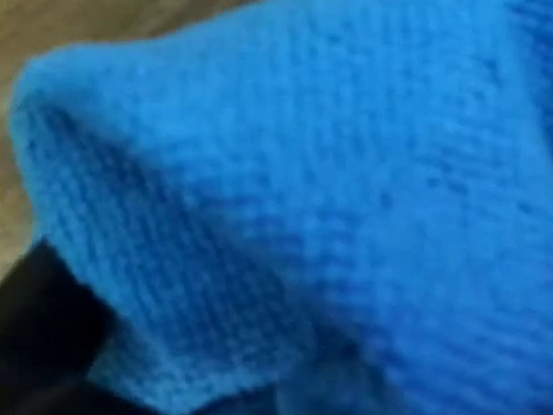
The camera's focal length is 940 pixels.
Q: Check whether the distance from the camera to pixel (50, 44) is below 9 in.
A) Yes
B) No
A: A
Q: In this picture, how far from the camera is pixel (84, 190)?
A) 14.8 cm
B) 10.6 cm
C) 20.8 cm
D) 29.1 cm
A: B
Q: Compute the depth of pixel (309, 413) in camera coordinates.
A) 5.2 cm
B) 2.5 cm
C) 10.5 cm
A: C
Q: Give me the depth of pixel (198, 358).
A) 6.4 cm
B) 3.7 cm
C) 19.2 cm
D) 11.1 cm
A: D
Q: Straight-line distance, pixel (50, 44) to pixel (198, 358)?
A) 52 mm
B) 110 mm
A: A
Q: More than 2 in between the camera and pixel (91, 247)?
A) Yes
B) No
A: A
